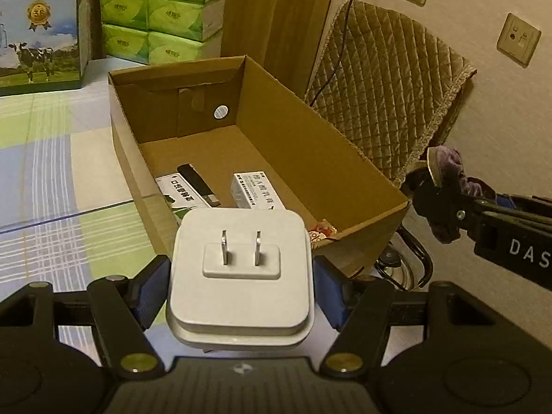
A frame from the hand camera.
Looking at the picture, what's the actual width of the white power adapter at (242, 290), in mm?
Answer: 53 millimeters
